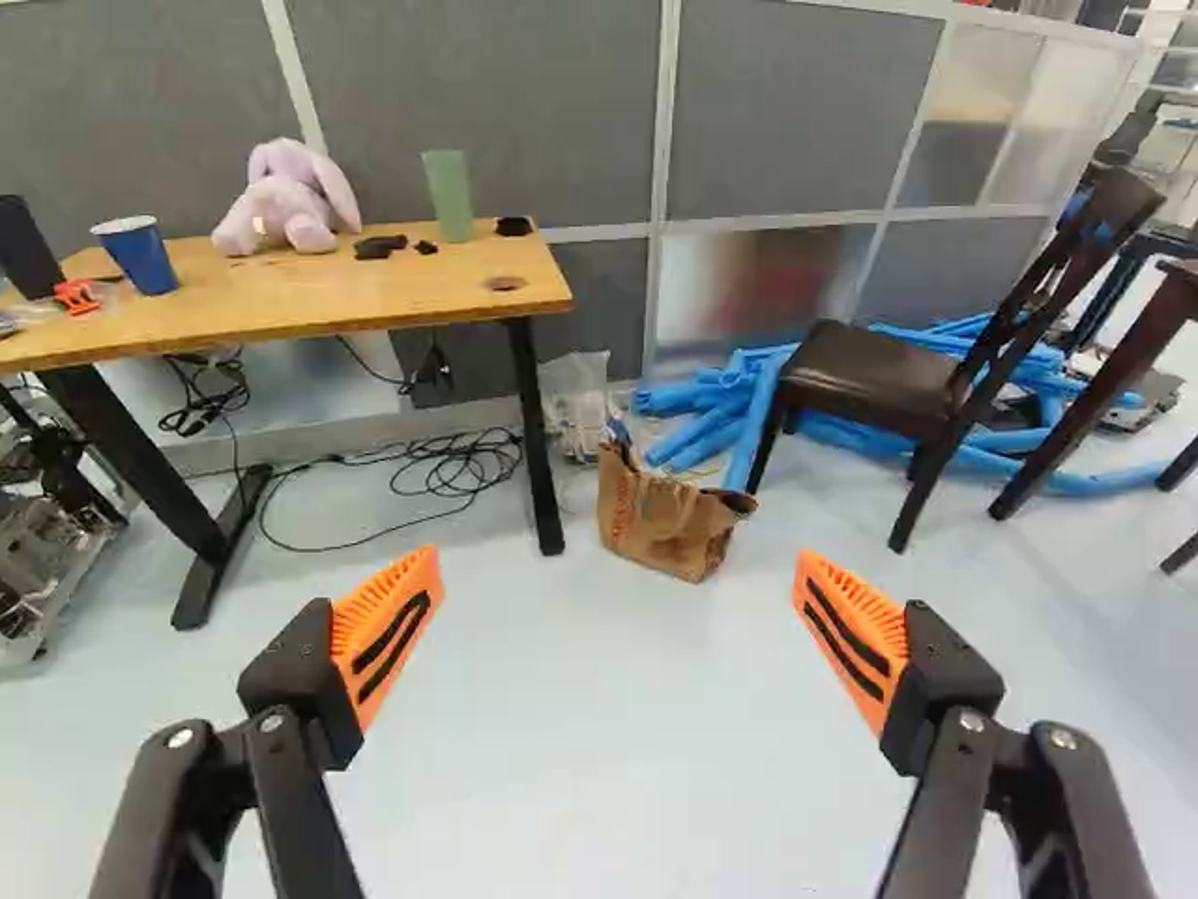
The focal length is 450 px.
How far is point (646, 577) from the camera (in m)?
1.160
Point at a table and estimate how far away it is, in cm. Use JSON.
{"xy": [405, 296], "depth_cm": 76.3}
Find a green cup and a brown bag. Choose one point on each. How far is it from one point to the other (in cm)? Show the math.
Green cup: pixel (452, 193), depth ≈ 93.8 cm
Brown bag: pixel (665, 519), depth ≈ 108.0 cm
Difference across the image ≈ 84.6 cm
Depth difference = 108.0 - 93.8 = 14.2 cm
Total distance = sqrt(difference across the image^2 + depth difference^2) = sqrt(84.6^2 + 14.2^2) = 85.8 cm
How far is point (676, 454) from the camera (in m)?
1.501
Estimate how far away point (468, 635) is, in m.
1.029
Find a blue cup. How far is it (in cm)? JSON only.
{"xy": [135, 259], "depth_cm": 71.1}
